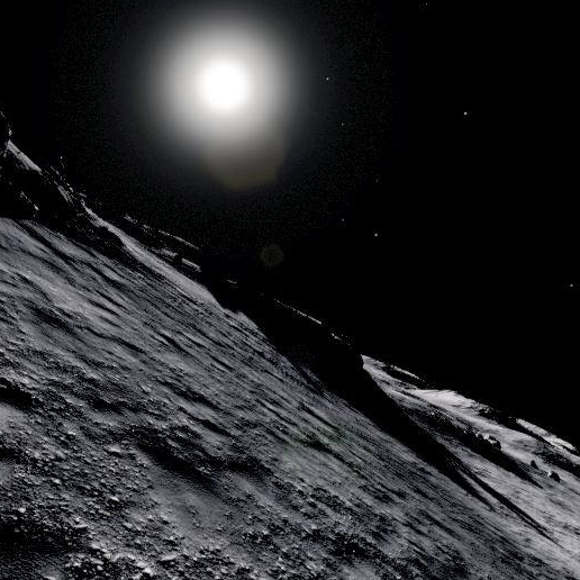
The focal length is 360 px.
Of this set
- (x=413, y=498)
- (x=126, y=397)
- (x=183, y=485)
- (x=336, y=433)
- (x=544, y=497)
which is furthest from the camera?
(x=544, y=497)

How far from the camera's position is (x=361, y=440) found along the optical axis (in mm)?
14551

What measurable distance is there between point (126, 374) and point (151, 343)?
8.88ft

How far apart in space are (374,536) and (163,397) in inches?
198

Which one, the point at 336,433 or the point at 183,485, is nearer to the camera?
the point at 183,485

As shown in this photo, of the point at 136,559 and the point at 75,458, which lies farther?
the point at 75,458

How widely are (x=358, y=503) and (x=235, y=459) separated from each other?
352 centimetres

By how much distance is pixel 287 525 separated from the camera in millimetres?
5502

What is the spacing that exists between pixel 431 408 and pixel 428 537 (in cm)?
5817

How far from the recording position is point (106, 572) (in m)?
3.08

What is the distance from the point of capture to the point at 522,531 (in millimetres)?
17223

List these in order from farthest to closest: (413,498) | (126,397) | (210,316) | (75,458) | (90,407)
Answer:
(210,316) → (413,498) → (126,397) → (90,407) → (75,458)

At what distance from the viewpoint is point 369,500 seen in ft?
28.5

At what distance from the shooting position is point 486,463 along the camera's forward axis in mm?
41930

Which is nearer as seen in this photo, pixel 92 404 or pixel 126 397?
pixel 92 404

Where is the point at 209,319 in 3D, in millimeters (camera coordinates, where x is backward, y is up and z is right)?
(-18627, -1621, -4212)

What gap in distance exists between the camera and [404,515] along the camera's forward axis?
925 centimetres

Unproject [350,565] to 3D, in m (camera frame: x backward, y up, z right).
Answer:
(-5.53, -4.35, 0.94)

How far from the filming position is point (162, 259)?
35552 millimetres

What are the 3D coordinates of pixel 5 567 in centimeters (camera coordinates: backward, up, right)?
(-264, -213, -218)

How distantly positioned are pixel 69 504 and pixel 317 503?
4.78 metres

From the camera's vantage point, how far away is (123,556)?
3.31 meters

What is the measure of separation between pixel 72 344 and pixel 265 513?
463 centimetres
